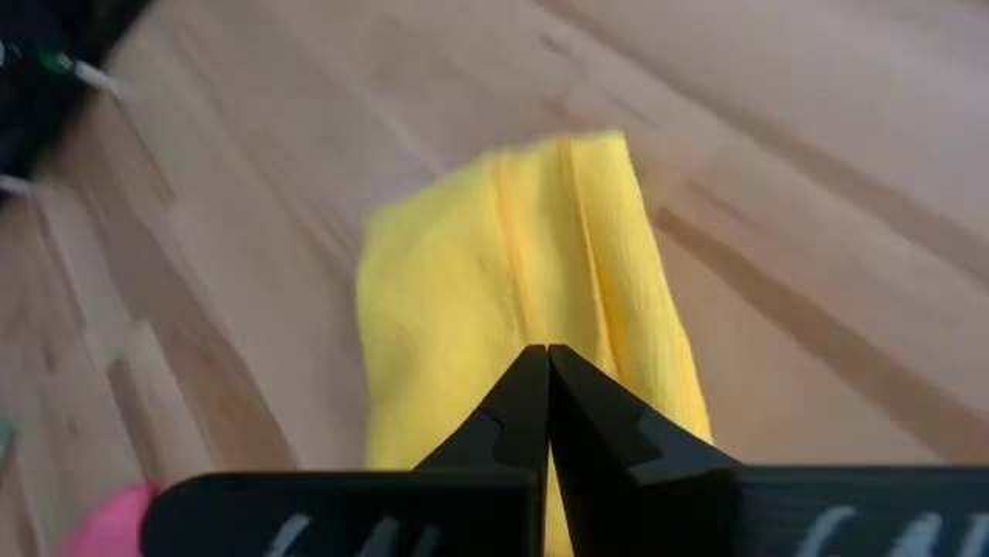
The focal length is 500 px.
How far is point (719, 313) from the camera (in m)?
0.168
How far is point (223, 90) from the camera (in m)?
0.311
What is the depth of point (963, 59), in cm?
15.6
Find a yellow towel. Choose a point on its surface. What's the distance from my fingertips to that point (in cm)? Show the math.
Where the fingertips would meet: at (550, 366), depth ≈ 10.9 cm
Yellow towel: at (510, 262), depth ≈ 19.7 cm
Ahead = object depth - fingertip depth = 19.7 - 10.9 = 8.8 cm
Right of the fingertips ≈ -0.7 cm
Down from the fingertips ≈ -2.6 cm
Straight-line distance = √(ahead² + right² + down²) = √(8.8² + (-0.7)² + (-2.6)²) = 9.2 cm
